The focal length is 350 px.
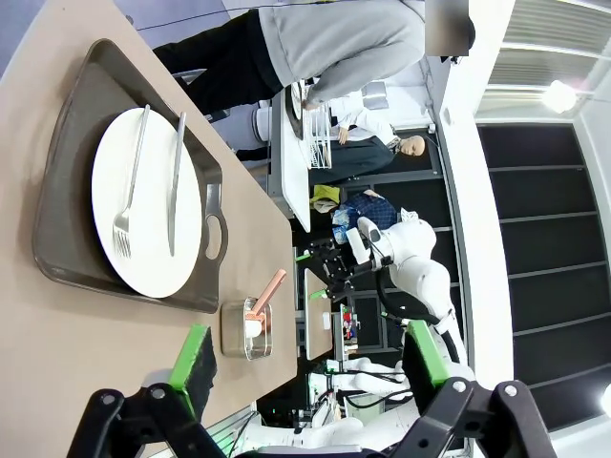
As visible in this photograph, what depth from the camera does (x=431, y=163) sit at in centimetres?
431.4

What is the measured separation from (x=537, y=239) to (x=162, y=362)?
4.17 m

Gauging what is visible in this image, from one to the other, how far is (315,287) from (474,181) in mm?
2609

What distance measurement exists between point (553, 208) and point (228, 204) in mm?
4169

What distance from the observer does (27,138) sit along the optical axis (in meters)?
0.25

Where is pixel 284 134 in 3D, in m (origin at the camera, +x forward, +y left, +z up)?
(1.445, 0.089, 0.429)

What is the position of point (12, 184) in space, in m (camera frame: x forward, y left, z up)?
(0.231, 0.263, 0.045)

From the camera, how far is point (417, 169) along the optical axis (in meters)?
4.36

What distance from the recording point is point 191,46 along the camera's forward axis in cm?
114.5

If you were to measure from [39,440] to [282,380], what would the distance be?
872mm

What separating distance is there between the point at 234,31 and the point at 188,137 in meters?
0.80

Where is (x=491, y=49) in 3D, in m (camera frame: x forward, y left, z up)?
(2.690, -1.811, 1.798)

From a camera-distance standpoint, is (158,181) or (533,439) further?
(158,181)

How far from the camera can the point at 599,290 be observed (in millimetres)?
3017

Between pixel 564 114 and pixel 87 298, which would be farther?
pixel 564 114

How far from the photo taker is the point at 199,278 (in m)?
0.58

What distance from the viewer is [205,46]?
1.13 metres

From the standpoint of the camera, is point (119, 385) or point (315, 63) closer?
point (119, 385)

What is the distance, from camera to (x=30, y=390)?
0.22 meters

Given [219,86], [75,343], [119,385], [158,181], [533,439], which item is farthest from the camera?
[219,86]

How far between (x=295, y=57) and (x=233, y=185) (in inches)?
22.06

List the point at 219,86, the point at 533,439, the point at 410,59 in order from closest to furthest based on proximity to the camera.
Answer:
1. the point at 533,439
2. the point at 410,59
3. the point at 219,86

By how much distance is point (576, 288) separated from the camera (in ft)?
10.26
